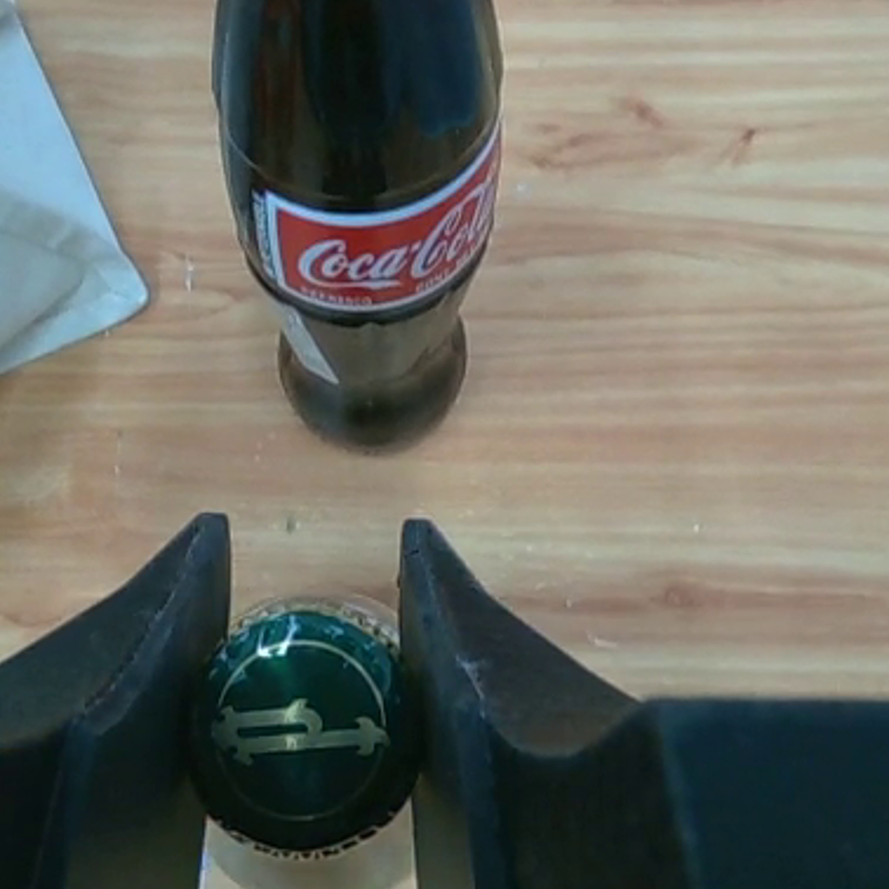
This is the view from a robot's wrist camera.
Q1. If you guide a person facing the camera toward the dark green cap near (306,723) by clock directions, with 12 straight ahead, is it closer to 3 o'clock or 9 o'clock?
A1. 3 o'clock

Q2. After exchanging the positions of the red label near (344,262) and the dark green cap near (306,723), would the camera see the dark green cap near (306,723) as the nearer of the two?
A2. no

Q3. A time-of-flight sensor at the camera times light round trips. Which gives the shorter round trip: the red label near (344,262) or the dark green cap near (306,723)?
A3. the dark green cap

